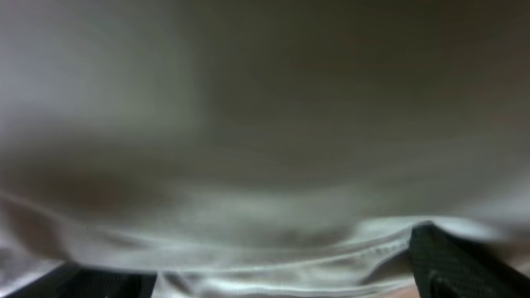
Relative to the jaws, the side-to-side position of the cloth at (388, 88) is 23 millimetres to the right.
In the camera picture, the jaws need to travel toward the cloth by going up.
